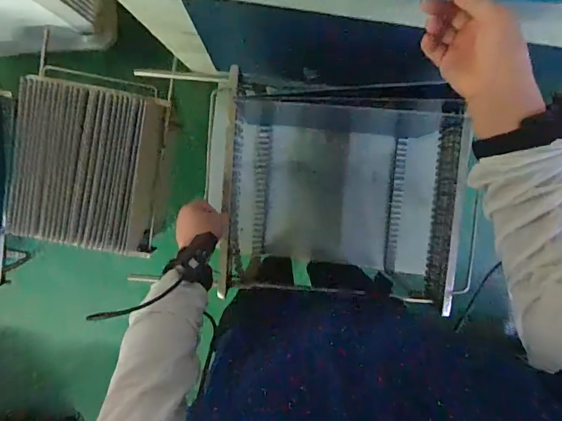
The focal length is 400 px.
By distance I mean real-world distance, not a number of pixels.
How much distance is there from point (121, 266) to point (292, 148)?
0.992m

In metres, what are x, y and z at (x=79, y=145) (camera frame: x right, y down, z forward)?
(-0.571, -0.185, 1.142)

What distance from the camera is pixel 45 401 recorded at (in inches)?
60.74

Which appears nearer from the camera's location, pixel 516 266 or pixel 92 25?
pixel 516 266

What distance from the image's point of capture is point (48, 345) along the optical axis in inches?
60.76

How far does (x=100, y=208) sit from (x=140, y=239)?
149 millimetres

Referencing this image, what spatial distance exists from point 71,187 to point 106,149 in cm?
14.9

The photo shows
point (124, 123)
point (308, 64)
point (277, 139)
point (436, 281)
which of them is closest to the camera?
point (436, 281)

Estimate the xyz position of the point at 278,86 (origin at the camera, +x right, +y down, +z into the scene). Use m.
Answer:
(-0.006, -0.275, 0.889)

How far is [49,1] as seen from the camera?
1.115m

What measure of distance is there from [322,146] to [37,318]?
126.4 cm

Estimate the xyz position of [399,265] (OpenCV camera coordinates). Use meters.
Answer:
(0.284, 0.133, 0.964)

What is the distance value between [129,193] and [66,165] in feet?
0.611

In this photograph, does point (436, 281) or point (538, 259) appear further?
point (436, 281)

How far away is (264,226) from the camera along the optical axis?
3.254ft

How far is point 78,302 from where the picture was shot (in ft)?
5.142

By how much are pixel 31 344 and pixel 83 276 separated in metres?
0.306

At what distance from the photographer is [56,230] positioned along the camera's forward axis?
1166mm

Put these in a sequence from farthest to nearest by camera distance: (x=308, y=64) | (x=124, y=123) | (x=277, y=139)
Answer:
1. (x=124, y=123)
2. (x=277, y=139)
3. (x=308, y=64)

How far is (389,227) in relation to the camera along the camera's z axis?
98.4 centimetres

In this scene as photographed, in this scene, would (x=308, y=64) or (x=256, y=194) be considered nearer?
(x=308, y=64)

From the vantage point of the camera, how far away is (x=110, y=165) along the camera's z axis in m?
1.164

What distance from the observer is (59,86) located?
1094 millimetres
